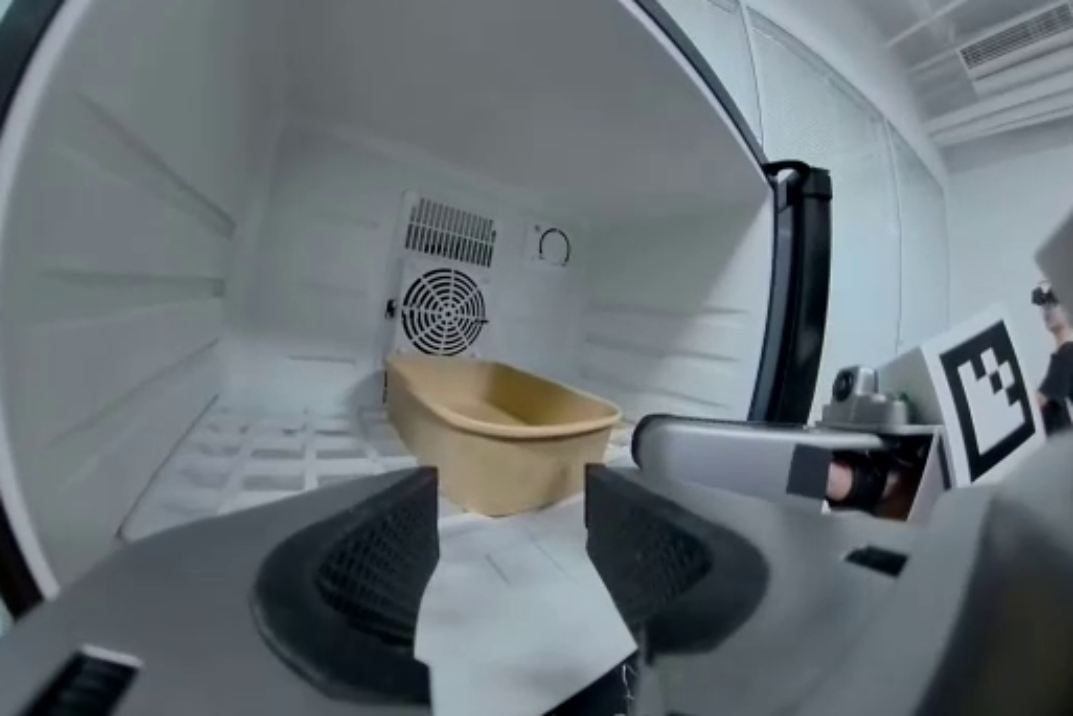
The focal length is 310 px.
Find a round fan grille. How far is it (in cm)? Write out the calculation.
Position in the image: (442, 304)
Endpoints: (402, 311), (484, 311)
Size in the image = 484 - 402 = 82 px
Actual size ~ 7.8 cm
Depth = focal length * actual size / size in the image = 310 * 7.8 / 82 = 29.5 cm
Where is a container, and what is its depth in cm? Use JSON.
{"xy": [511, 438], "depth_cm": 13.0}
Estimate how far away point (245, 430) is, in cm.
15.3
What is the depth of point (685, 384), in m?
0.261
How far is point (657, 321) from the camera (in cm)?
29.3
